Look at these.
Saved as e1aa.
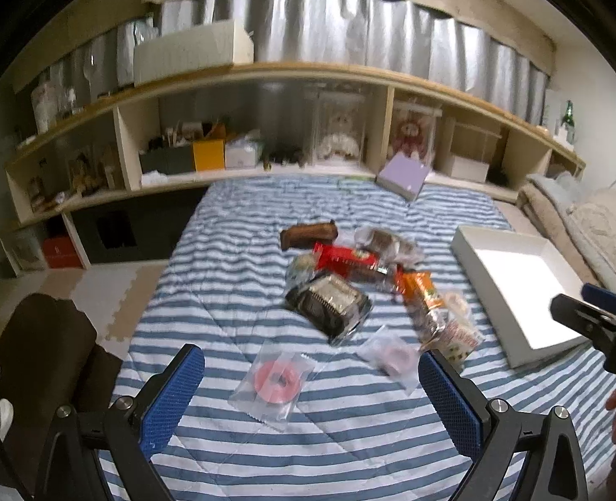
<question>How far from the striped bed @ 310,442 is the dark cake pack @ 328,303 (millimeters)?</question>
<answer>about 139 mm</answer>
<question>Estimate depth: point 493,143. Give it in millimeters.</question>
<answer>about 792 mm</answer>
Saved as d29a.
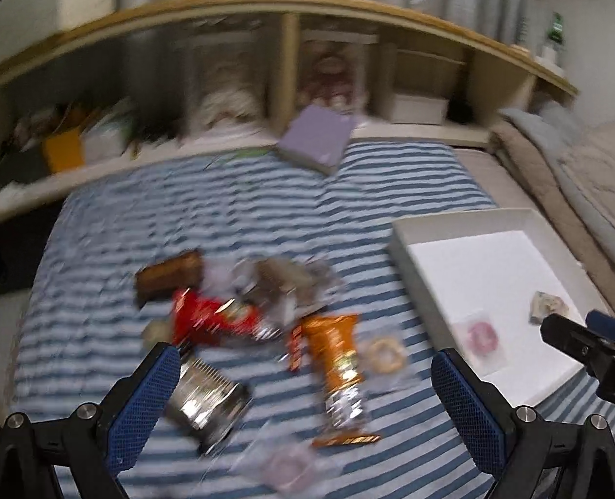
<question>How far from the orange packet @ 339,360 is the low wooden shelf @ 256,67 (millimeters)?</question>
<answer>about 509 mm</answer>
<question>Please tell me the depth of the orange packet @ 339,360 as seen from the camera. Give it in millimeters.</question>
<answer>about 246 mm</answer>
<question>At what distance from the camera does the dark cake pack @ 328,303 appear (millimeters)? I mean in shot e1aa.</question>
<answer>about 262 mm</answer>
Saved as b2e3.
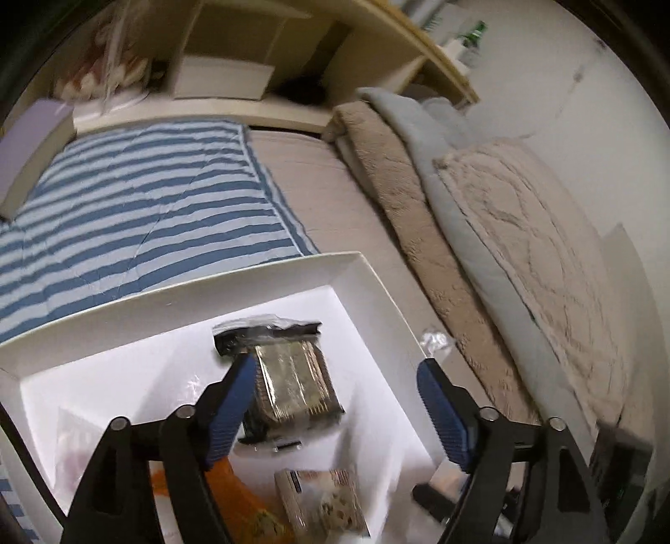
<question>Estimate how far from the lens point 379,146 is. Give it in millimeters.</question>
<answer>about 282 mm</answer>
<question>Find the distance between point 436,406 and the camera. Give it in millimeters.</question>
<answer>about 82 mm</answer>
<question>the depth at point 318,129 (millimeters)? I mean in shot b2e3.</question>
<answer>about 319 mm</answer>
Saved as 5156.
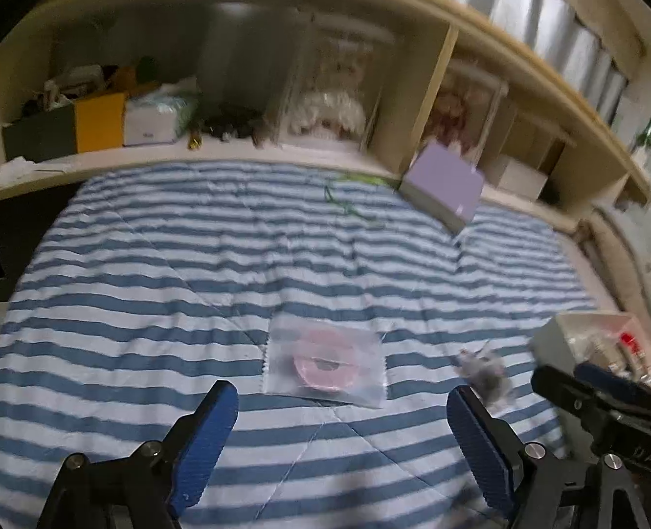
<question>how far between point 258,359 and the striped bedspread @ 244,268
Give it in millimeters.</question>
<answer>about 74 mm</answer>
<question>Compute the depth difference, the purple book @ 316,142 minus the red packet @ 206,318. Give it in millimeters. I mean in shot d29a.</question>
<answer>about 210 mm</answer>
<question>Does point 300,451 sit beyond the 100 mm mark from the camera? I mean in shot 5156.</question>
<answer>yes</answer>
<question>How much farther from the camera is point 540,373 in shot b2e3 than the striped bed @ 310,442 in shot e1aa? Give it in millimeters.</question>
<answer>45 mm</answer>
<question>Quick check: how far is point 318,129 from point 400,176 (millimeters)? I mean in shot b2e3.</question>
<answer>about 147 mm</answer>
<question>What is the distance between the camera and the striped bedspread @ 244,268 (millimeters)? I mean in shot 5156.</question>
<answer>about 217 mm</answer>
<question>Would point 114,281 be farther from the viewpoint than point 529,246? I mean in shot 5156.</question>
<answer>no</answer>
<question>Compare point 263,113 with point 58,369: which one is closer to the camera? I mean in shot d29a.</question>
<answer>point 58,369</answer>
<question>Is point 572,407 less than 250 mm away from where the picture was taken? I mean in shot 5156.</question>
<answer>yes</answer>
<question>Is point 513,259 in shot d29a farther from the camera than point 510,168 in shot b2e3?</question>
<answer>yes</answer>
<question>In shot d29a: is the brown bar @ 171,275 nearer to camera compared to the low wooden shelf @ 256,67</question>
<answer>yes</answer>
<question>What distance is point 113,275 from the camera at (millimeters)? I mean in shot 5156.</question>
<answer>about 178 mm</answer>
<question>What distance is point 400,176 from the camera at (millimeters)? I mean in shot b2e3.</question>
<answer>about 273 mm</answer>
